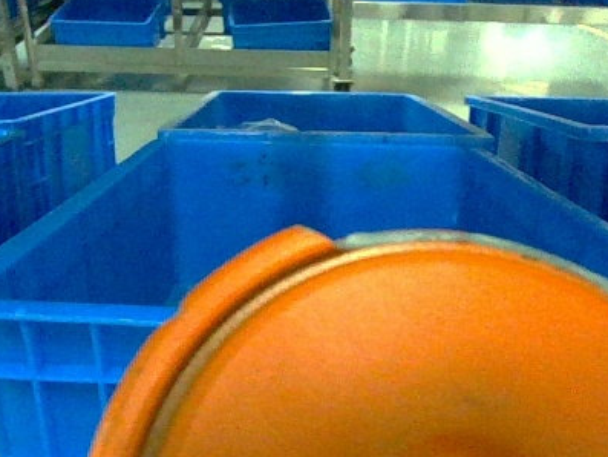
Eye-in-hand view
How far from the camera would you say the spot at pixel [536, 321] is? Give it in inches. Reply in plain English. The camera sees the spot at pixel [536, 321] at a depth of 3.1 inches.
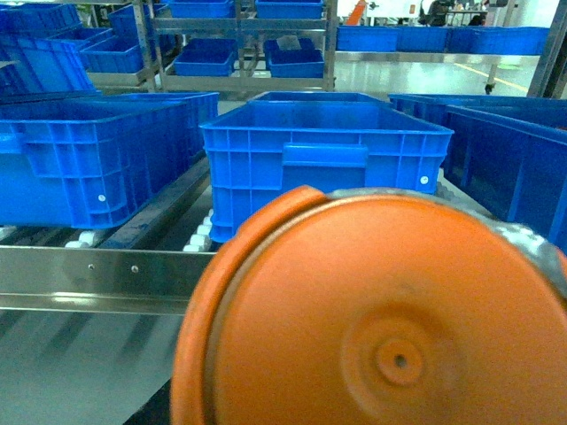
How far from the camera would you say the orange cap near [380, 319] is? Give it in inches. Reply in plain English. The camera sees the orange cap near [380, 319] at a depth of 3.0 inches.
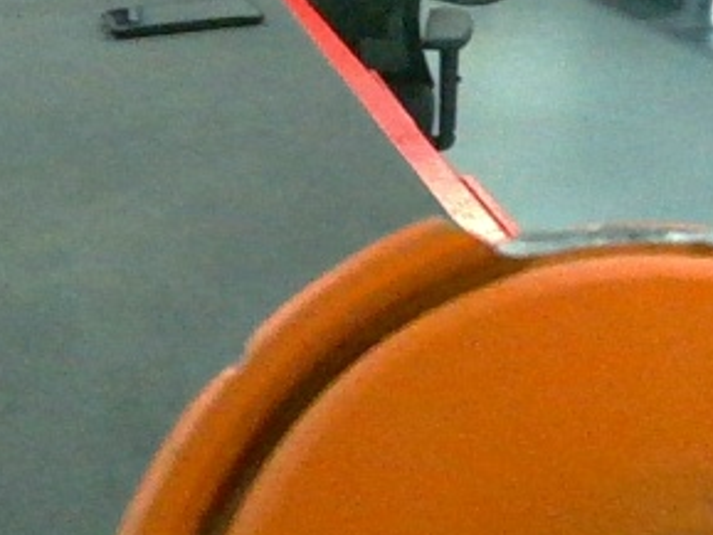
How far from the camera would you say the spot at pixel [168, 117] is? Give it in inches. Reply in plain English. The camera sees the spot at pixel [168, 117] at a depth of 33.9 inches.
